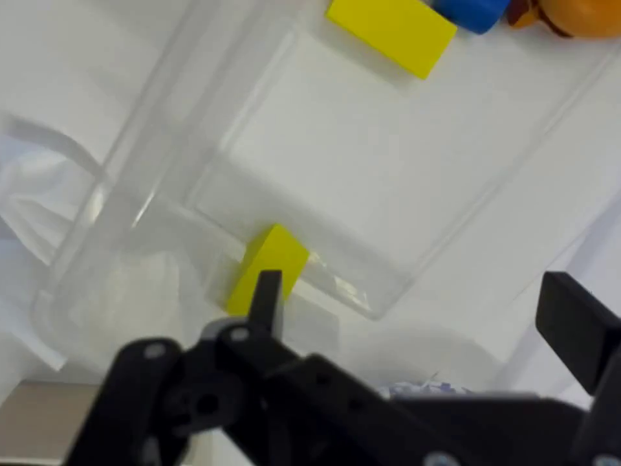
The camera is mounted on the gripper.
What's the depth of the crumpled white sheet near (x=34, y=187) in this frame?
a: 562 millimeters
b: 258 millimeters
b
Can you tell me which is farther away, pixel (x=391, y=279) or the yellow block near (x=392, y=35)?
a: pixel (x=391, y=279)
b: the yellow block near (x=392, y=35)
a
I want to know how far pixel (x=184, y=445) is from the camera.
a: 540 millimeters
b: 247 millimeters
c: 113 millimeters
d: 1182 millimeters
c
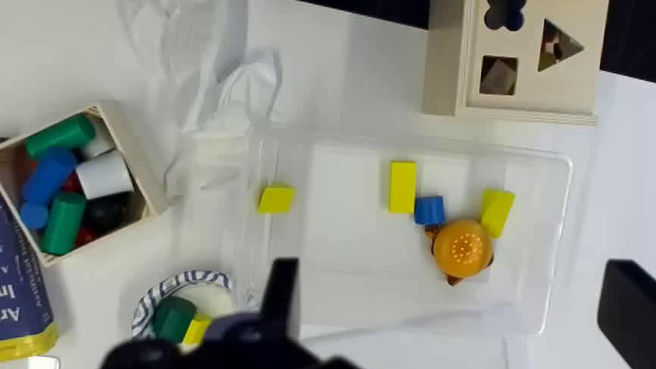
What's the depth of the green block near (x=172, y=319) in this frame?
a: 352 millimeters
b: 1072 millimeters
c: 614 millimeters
c
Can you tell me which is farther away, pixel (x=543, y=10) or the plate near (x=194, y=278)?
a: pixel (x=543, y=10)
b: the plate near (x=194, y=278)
b
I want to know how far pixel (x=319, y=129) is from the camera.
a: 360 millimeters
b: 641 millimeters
b
